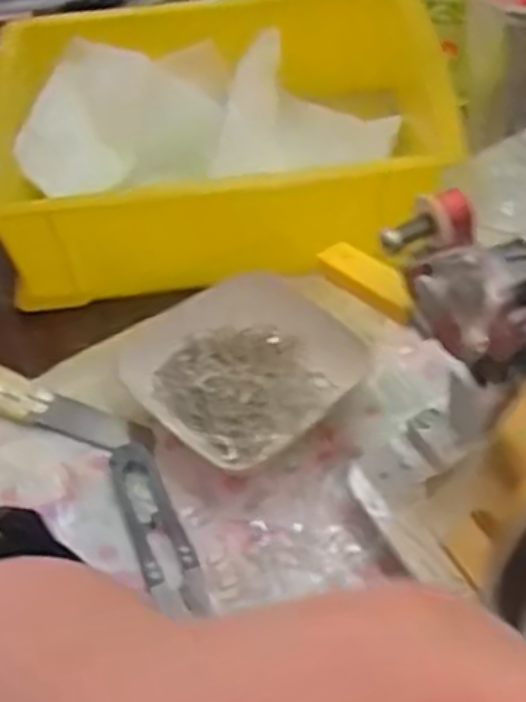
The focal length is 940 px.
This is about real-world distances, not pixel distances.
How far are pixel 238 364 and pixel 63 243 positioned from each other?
106 millimetres

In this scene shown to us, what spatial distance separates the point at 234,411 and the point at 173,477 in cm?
4.0

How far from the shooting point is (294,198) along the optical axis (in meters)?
0.453

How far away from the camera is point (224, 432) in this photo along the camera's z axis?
0.426m

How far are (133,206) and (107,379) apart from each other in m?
0.086

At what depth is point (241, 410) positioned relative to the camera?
1.416 feet

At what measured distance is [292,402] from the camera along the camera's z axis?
44.4 cm

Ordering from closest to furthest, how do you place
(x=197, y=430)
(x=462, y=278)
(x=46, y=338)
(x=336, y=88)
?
(x=462, y=278) < (x=197, y=430) < (x=46, y=338) < (x=336, y=88)

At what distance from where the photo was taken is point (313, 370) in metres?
0.455

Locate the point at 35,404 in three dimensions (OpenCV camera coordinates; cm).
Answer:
(-10.8, 2.6, 46.1)

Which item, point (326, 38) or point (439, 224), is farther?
point (326, 38)

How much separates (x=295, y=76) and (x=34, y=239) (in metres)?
0.215

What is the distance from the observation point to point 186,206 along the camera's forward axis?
1.491 feet

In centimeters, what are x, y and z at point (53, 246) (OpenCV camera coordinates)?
(-10.2, -5.1, 47.2)

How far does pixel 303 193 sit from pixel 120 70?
0.172m

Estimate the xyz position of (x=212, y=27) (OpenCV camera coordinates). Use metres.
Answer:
(-0.029, -0.192, 0.564)

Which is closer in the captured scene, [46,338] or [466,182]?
[46,338]

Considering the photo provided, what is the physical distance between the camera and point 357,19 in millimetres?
555

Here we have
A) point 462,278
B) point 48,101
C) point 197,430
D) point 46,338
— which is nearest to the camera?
point 462,278

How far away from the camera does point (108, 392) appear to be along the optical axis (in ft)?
1.542

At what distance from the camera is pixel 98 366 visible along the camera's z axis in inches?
18.82

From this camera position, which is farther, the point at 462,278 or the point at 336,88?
the point at 336,88

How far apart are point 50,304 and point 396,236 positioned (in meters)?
0.251
